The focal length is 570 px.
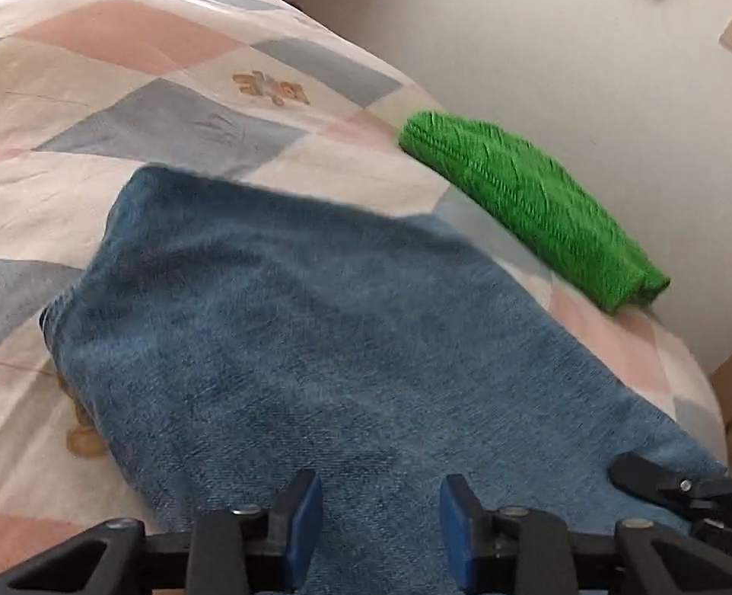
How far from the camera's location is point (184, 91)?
41.9cm

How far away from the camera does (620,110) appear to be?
4.343ft

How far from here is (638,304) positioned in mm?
539

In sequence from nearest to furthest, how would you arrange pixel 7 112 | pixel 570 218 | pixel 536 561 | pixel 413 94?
pixel 536 561 → pixel 7 112 → pixel 570 218 → pixel 413 94

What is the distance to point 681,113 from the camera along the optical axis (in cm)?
121.8

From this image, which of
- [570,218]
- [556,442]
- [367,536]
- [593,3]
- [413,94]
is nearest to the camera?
[367,536]

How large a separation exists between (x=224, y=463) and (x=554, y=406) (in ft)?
0.566

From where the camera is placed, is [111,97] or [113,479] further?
[111,97]

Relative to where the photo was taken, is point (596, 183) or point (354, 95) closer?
point (354, 95)

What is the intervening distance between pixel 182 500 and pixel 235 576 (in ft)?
0.273

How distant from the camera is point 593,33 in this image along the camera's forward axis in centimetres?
132.7

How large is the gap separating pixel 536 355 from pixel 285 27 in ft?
1.815

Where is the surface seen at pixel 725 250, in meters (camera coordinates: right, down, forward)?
(0.892, -0.137, 1.199)

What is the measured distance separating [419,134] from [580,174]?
1.032m

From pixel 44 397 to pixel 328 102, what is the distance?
438mm

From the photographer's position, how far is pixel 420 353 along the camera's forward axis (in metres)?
0.241

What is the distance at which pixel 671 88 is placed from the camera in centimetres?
122.3

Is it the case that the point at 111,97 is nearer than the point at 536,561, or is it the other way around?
the point at 536,561

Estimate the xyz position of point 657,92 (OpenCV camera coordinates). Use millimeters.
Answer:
(740, -545, 1250)

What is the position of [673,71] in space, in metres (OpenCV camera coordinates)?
(0.776, -0.596, 1.208)

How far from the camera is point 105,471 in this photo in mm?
178

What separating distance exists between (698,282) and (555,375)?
1.236 metres

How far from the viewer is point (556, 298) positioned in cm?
45.0
